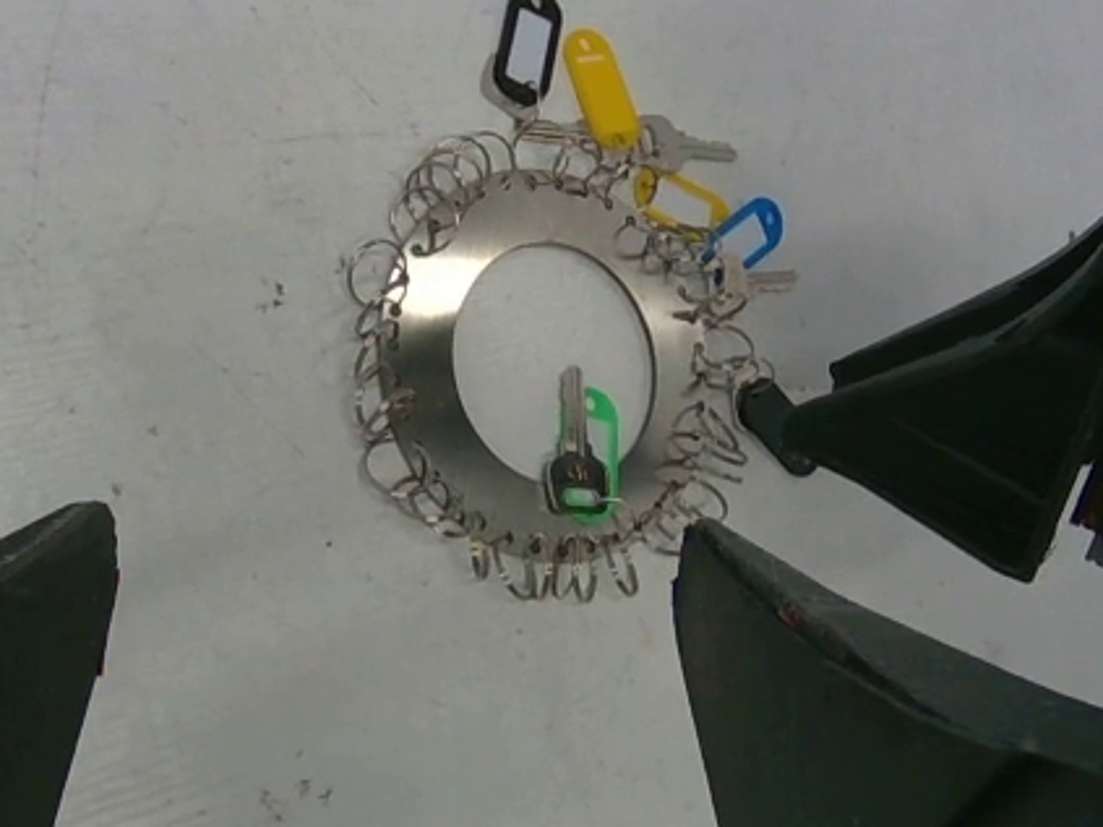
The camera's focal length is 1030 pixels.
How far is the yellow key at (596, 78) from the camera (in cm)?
39.2
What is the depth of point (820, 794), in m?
0.09
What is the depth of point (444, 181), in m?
0.35
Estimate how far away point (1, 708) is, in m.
0.11
